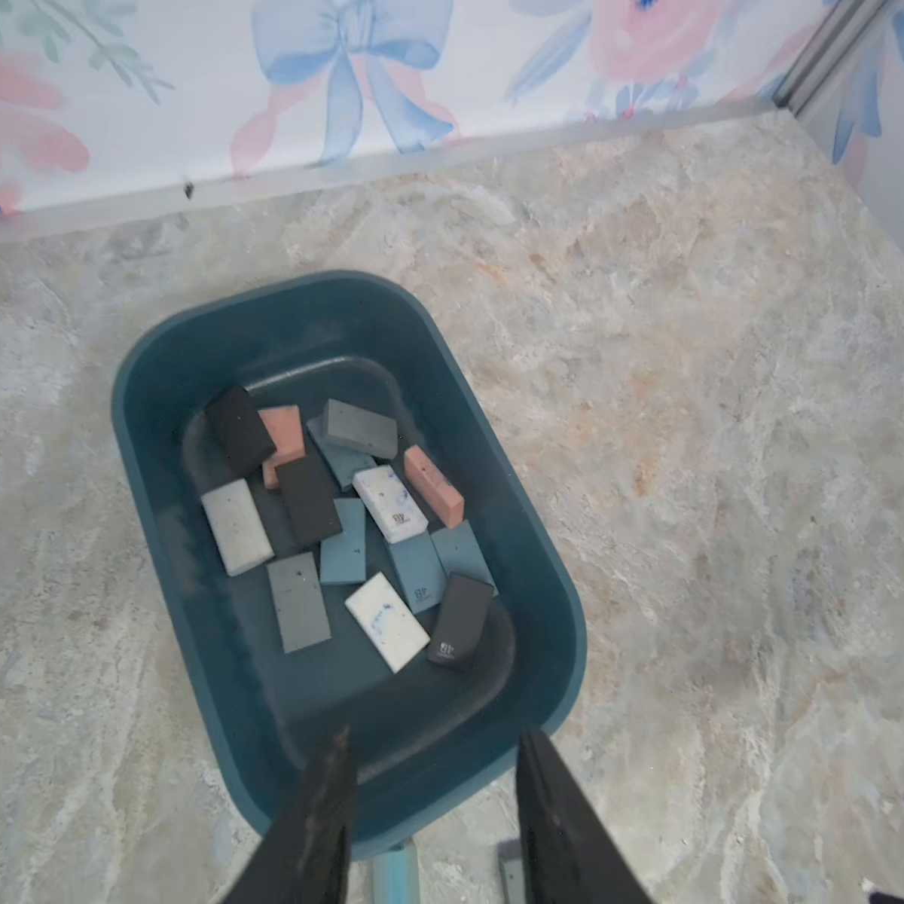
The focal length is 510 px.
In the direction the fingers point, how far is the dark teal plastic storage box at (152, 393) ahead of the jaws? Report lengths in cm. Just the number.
18.1
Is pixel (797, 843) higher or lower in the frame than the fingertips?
lower
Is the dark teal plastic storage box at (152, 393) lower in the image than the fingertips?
no
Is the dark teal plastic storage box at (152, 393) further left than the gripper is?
yes
